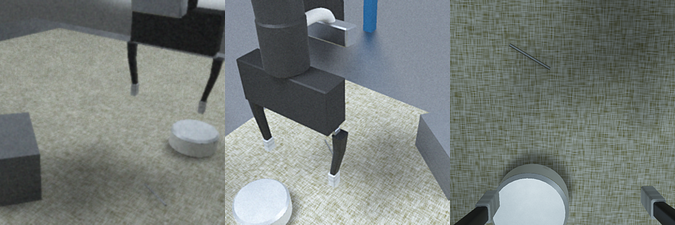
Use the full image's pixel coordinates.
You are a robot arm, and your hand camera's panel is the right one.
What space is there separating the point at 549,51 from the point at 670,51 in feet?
0.438

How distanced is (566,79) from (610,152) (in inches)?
3.98

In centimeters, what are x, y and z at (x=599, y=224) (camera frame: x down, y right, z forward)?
(13.8, 4.6, 26.3)

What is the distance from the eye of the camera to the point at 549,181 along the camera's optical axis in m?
0.222

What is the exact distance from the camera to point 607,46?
235mm

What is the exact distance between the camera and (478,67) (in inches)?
9.43

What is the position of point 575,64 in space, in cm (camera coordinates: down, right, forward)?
(-5.3, 1.5, 23.8)

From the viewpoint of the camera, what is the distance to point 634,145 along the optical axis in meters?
0.249

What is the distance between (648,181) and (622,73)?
0.436ft

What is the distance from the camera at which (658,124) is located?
246mm

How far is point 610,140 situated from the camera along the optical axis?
249 millimetres

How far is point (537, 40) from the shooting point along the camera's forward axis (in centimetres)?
23.5

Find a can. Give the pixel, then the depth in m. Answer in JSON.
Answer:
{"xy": [532, 197], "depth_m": 0.222}

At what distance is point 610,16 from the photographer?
9.08 inches

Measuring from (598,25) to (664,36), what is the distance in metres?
0.073
